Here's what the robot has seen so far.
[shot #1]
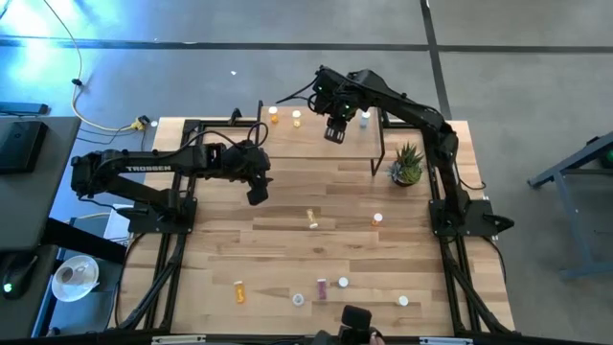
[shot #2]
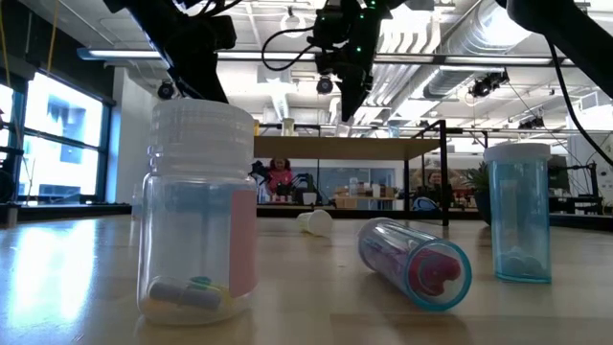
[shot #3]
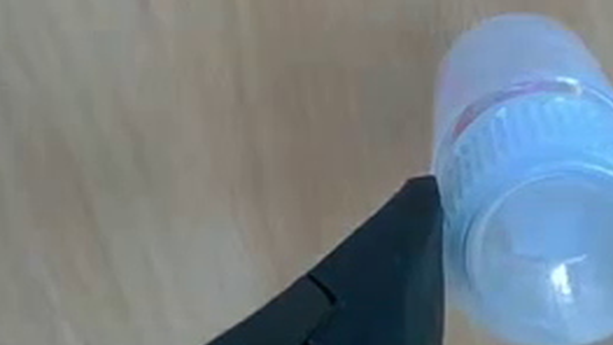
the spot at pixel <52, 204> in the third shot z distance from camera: 15.8 cm
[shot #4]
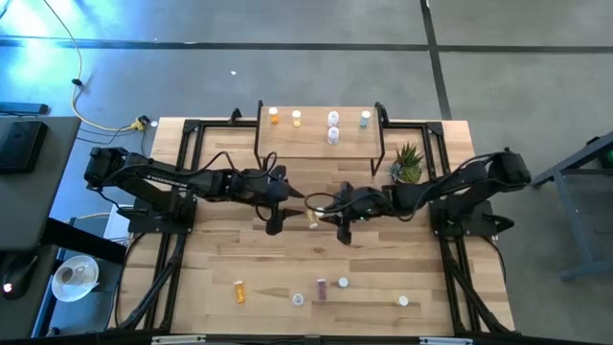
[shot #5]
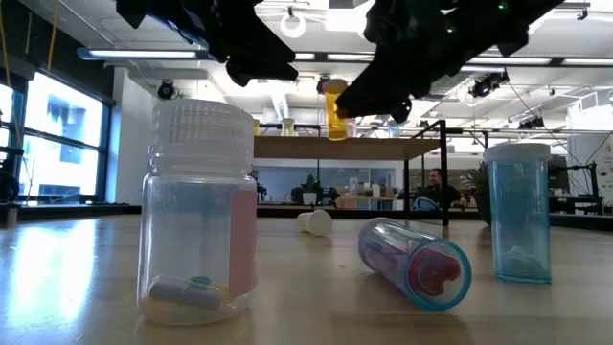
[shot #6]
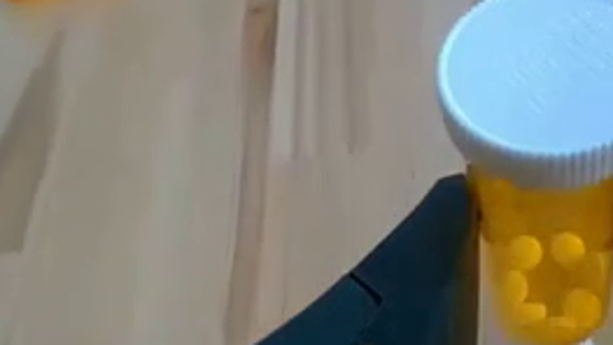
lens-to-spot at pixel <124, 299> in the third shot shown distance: 16.2 cm
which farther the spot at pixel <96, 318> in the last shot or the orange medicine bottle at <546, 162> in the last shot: the spot at pixel <96, 318> in the last shot
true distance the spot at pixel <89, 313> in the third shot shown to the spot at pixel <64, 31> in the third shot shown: 5.4 cm
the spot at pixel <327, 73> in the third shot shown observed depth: 15.1 cm
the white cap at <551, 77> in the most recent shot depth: 8.2 cm
